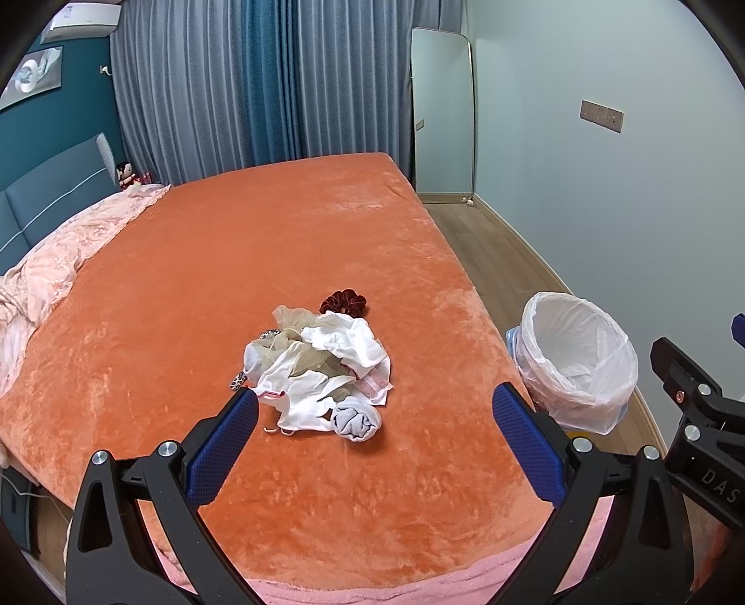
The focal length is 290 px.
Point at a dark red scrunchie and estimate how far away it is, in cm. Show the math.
Location: (343, 302)
Edge pixels: (325, 299), (366, 305)
Apparent size = sqrt((366 - 325)^2 + (305 - 299)^2) = 41 px
Real size ≈ 7.4 cm
Depth = focal length * real size / apparent size = 290 * 7.4 / 41 = 52.3 cm
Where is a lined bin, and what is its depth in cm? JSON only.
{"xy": [578, 359], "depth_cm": 51.2}
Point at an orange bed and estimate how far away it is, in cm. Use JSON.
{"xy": [186, 288], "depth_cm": 59.0}
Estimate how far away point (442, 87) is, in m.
1.645
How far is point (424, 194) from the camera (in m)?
2.123
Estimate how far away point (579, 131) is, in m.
0.864
